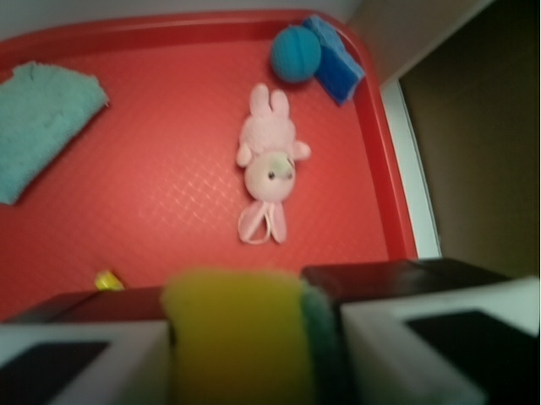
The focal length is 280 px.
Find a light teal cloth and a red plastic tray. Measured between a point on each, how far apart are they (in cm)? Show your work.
Light teal cloth: pixel (47, 101), depth ≈ 21.7 cm
Red plastic tray: pixel (144, 197), depth ≈ 22.5 cm
Gap across the image ≈ 11.4 cm
Depth gap = 22.5 - 21.7 = 0.8 cm
Straight-line distance = √(gap across the image² + depth gap²) = √(11.4² + 0.8²) = 11.4 cm
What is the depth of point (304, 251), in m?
0.243
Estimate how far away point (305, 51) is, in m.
0.231
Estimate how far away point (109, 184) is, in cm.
22.2
